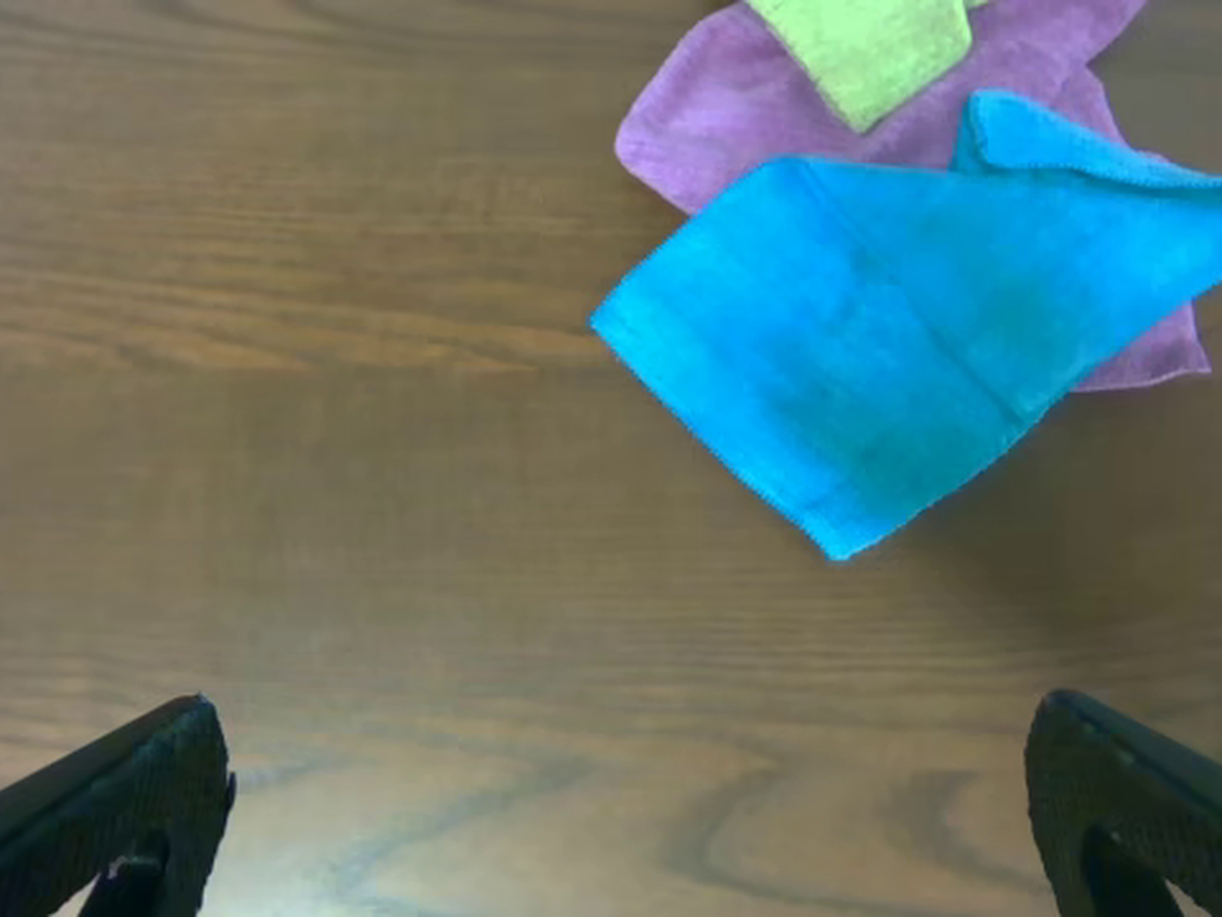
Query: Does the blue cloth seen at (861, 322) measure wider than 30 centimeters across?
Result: No.
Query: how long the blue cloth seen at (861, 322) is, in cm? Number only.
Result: 23.6
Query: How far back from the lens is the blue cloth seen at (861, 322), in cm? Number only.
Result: 38.6
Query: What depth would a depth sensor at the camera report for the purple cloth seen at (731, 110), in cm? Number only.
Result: 43.2
